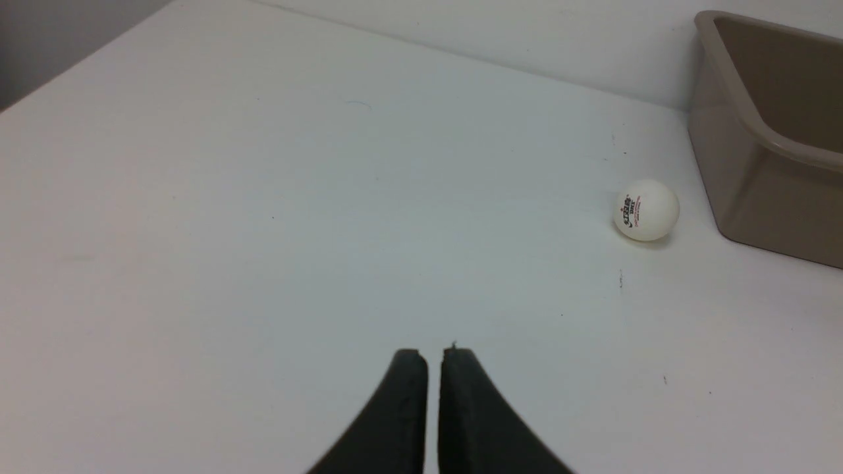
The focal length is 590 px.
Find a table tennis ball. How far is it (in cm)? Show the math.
Pixel: (648, 203)
Opposite edges: (638, 240), (654, 180)
Apparent size = √((654 − 638)² + (240 − 180)²) = 62 px
Real size ≈ 3.9 cm
Depth = focal length × real size ÷ apparent size = 590 × 3.9 ÷ 62 = 37.1 cm
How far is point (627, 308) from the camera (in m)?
0.34
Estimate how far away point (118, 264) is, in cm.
29.6
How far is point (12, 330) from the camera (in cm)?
25.9
